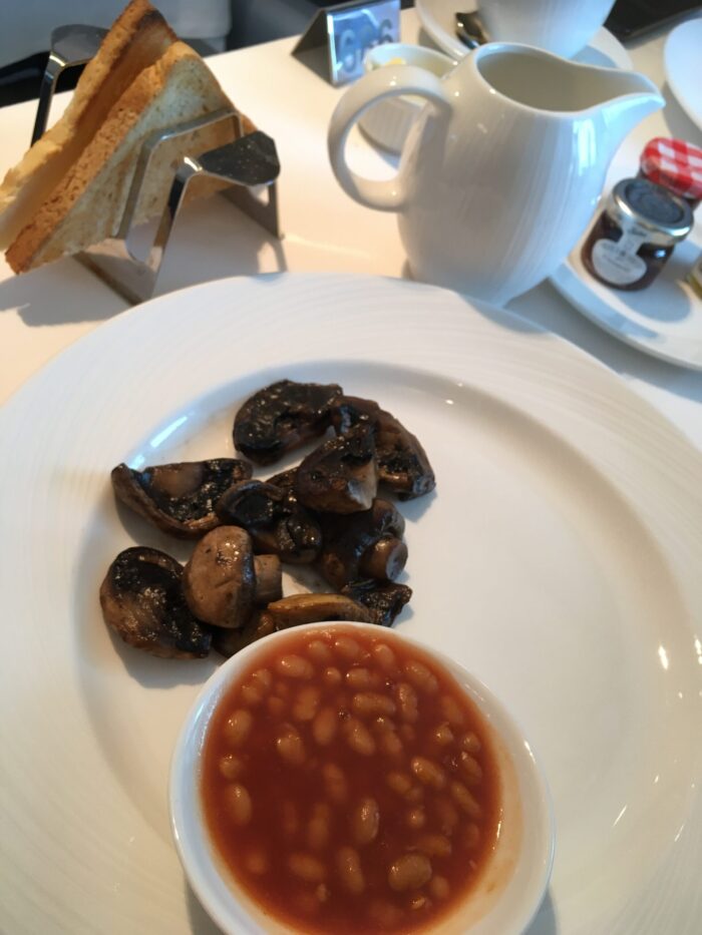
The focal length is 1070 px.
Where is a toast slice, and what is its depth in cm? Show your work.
Pixel: (119, 155)
Opposite edges: (19, 272), (210, 71)
Apparent size = √((210 − 19)² + (272 − 71)²) = 277 px
True size ≈ 10.8 cm
Distance from the camera = focal length × true size / apparent size = 1070 × 10.8 / 277 = 41.7 cm
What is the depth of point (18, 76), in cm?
65.3
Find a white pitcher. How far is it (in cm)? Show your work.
Pixel: (494, 162)
Opposite edges: (365, 204), (657, 90)
Apparent size = √((657 − 365)² + (204 − 90)²) = 313 px
True size ≈ 12.0 cm
Distance from the camera = focal length × true size / apparent size = 1070 × 12.0 / 313 = 41.0 cm
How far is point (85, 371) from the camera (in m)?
0.376
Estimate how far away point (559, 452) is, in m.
0.410
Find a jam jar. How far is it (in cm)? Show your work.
Pixel: (636, 234)
Opposite edges: (600, 281), (668, 191)
Apparent size = √((668 − 600)² + (281 − 191)²) = 113 px
True size ≈ 4.8 cm
Distance from the camera = focal length × true size / apparent size = 1070 × 4.8 / 113 = 45.5 cm
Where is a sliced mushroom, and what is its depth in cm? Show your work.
Pixel: (179, 492)
Opposite edges: (118, 498), (250, 476)
Apparent size = √((250 − 118)² + (498 − 476)²) = 134 px
True size ≈ 4.5 cm
Distance from the camera = focal length × true size / apparent size = 1070 × 4.5 / 134 = 35.9 cm
